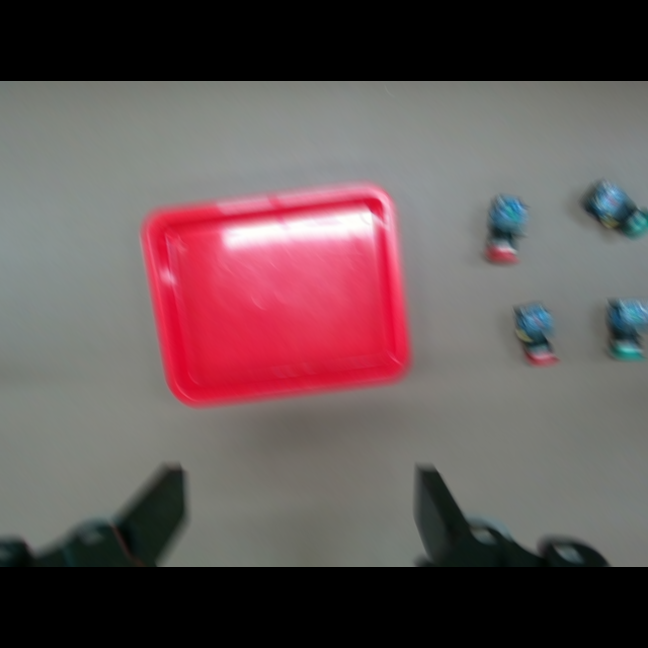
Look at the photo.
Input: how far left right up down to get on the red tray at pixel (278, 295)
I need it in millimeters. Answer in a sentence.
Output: The planar move that aligns the end effector with the red tray at pixel (278, 295) is 57 millimeters to the left and 75 millimeters up.
